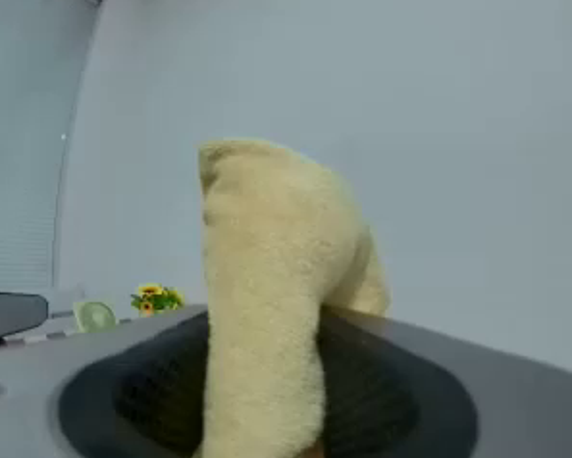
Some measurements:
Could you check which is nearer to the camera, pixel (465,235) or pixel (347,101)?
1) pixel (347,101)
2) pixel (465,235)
2
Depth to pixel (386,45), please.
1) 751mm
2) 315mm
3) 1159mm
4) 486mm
1
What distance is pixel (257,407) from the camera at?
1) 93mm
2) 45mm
1
